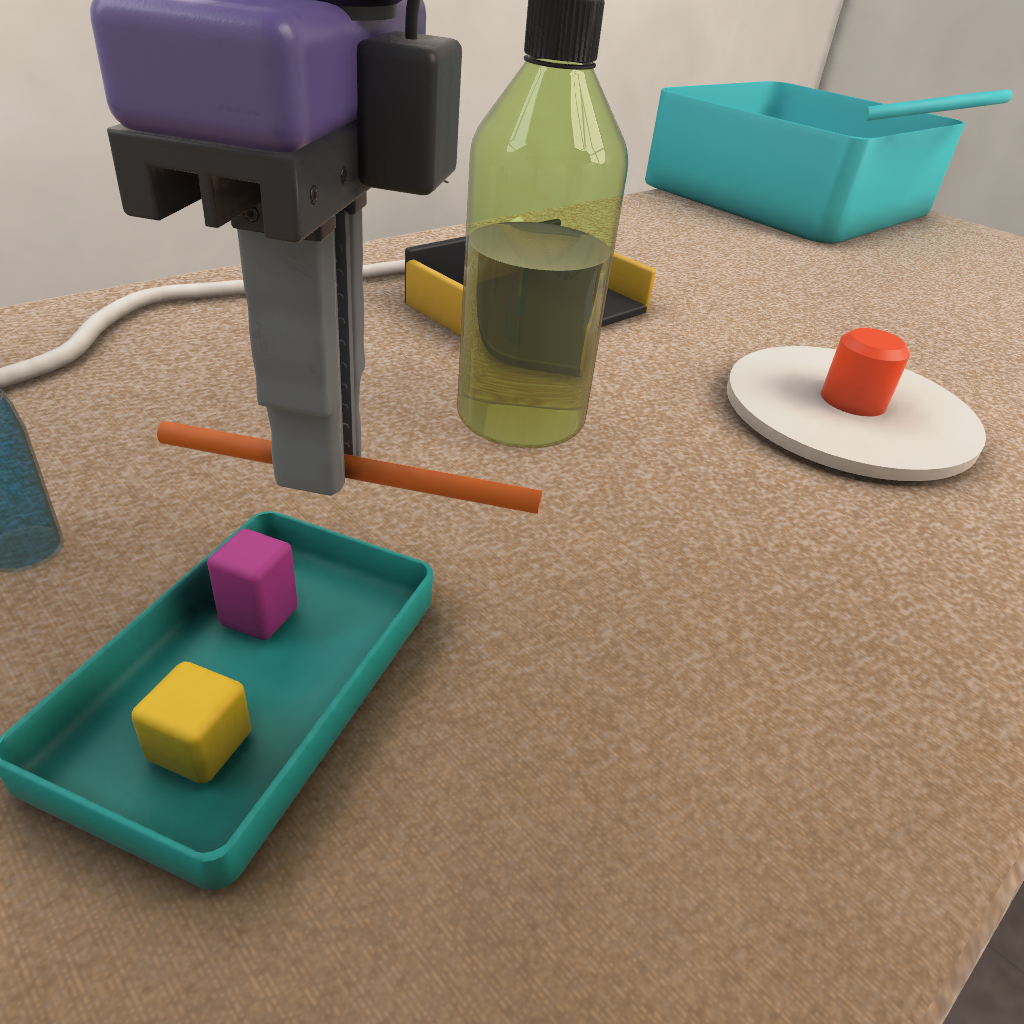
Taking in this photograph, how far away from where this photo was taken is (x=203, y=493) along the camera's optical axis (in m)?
0.48

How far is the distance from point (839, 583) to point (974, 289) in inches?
25.99

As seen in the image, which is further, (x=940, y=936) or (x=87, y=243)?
(x=87, y=243)

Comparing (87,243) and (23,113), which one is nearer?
(23,113)

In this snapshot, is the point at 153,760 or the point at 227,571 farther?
the point at 227,571

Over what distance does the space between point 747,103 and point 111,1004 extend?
1414mm

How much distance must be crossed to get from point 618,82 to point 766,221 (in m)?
1.01

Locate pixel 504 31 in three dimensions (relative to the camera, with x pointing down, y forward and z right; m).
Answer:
(-0.973, 1.560, -0.015)

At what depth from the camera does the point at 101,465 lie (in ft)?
1.62

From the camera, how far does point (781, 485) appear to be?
1.787 ft

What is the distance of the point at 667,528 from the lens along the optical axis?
49.3cm

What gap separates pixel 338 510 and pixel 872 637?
1.051 feet

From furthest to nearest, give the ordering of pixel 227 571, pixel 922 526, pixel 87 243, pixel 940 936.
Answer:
pixel 87 243
pixel 922 526
pixel 227 571
pixel 940 936

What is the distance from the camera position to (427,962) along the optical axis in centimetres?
27.6

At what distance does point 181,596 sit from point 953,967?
368mm

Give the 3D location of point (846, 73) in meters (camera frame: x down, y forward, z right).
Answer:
(-1.334, 2.343, 1.017)

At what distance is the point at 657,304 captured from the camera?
0.80 m

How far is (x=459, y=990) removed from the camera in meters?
0.27

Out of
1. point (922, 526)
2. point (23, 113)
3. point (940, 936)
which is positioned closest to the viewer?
point (940, 936)

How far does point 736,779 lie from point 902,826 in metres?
0.07

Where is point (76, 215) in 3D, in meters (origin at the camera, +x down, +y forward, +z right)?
(-0.465, 1.208, -0.683)

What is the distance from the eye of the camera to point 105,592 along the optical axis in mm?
405

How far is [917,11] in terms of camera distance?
215.3cm
